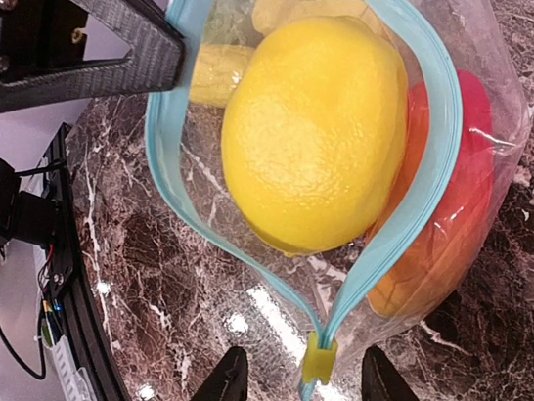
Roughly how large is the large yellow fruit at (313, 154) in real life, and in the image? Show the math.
Physical size ≈ 7.1 cm
Endpoints: (311, 252), (317, 17)
Size in pixels = √((317 − 311)² + (252 − 17)²) = 235 px
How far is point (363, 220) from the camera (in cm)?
9.5
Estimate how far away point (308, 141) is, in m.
0.087
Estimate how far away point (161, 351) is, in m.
0.227
